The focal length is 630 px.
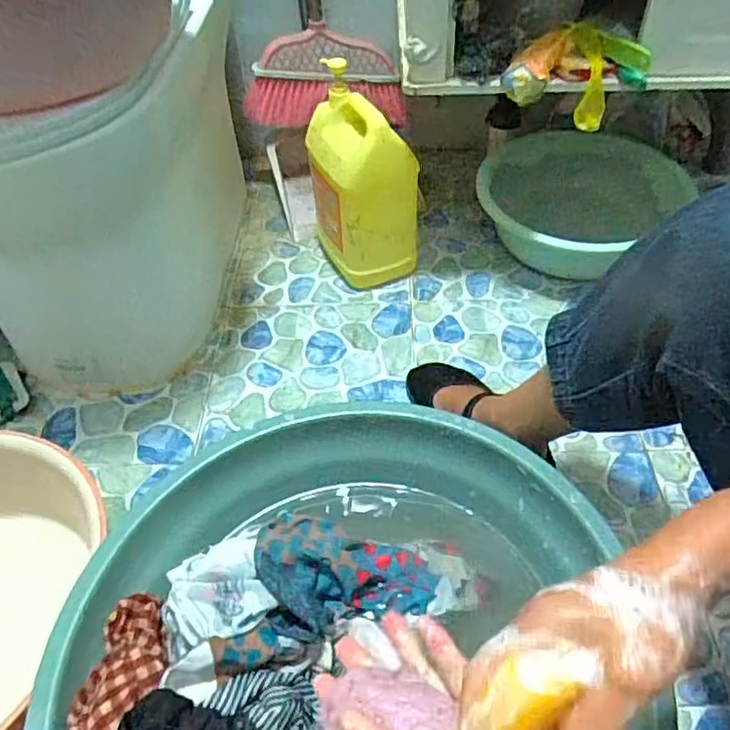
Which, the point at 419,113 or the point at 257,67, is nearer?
the point at 257,67

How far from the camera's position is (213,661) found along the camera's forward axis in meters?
0.523

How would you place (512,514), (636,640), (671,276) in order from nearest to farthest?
(636,640), (671,276), (512,514)

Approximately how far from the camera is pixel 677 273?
17.16 inches

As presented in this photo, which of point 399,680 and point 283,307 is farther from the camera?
point 283,307

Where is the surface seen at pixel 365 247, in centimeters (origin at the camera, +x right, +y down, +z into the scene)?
(0.1, -19.7, 104.2)

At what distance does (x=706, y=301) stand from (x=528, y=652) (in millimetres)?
270

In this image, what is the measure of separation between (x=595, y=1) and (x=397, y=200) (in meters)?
0.457

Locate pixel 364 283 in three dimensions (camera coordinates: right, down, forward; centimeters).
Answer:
(-0.1, -14.2, 107.7)

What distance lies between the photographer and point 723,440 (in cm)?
43.9

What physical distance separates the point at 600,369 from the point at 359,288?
23.57 inches

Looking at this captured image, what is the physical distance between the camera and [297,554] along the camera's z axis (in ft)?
1.986

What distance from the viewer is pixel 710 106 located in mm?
1086

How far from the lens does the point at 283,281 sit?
1133 millimetres

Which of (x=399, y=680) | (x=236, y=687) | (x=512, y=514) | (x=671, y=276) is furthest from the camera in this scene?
(x=512, y=514)

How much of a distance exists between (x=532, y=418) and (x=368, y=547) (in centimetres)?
23.1

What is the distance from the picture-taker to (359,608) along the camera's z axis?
61.7cm

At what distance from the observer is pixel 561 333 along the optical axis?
23.56 inches

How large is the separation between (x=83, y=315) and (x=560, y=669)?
33.92 inches

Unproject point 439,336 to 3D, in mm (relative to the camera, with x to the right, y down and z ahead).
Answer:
(119, -47, 1002)

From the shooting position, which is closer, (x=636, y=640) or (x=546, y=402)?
(x=636, y=640)

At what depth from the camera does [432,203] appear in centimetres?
122.9

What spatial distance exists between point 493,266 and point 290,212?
47.7 centimetres
